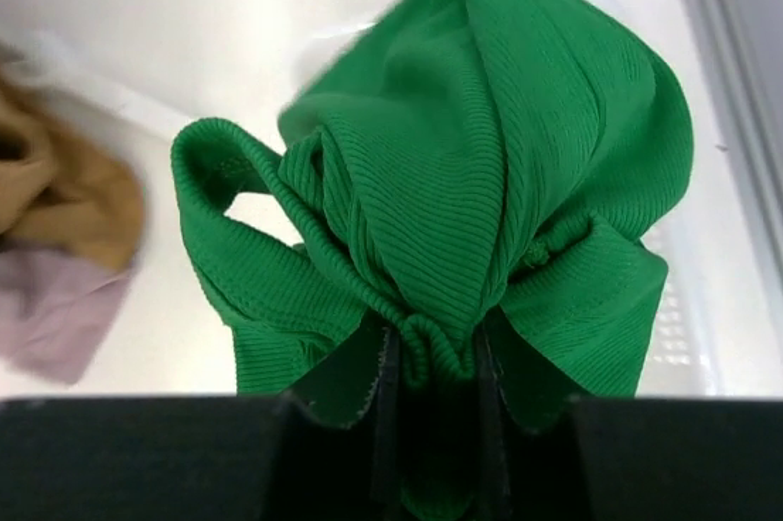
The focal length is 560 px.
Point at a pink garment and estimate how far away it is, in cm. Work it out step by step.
Position in the image: (54, 302)
Opposite edges: (29, 370), (62, 252)
Size in pixels = √((62 − 29)² + (370 − 252)²) = 123 px
True size ≈ 10.7 cm
Distance from the camera = focal length × true size / size in pixels = 560 × 10.7 / 123 = 48.7 cm
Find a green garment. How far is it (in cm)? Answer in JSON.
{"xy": [486, 156], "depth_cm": 12.2}
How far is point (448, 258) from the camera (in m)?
0.114
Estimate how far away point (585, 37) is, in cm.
14.6
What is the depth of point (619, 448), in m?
0.033
